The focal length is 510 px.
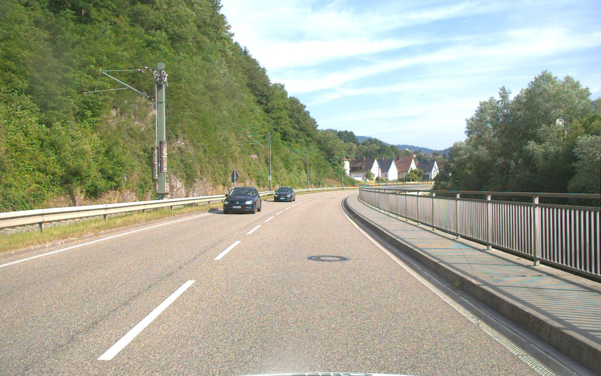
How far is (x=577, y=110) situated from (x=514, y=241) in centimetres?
4742

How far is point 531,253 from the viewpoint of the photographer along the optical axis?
29.4ft

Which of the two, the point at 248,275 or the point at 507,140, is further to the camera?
the point at 507,140

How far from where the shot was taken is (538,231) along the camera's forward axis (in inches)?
340

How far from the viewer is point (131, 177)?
3935 centimetres

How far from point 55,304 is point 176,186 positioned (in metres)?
44.5

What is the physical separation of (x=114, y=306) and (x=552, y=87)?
54.7 m

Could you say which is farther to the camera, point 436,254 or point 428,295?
point 436,254

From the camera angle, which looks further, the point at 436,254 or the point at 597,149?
the point at 597,149

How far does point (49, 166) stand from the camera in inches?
1183

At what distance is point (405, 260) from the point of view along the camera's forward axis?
1089 centimetres

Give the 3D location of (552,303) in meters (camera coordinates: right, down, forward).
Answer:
(2.94, 1.35, 6.02)

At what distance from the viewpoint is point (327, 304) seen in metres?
6.71

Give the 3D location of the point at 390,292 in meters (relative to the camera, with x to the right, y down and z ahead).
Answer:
(1.25, 1.52, 7.47)

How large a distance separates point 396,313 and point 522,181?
4782 centimetres

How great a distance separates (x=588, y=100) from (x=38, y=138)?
50.8 metres

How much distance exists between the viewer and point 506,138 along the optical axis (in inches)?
2157

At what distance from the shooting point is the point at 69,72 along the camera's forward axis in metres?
35.4

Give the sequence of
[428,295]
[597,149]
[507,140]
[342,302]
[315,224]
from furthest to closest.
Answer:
[507,140] > [597,149] > [315,224] > [428,295] > [342,302]

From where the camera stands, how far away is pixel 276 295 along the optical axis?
722 centimetres

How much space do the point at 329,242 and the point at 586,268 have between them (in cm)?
775

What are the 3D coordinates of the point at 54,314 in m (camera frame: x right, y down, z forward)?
(-2.95, 1.45, 5.95)

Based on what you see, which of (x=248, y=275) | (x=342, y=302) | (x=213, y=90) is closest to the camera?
(x=342, y=302)
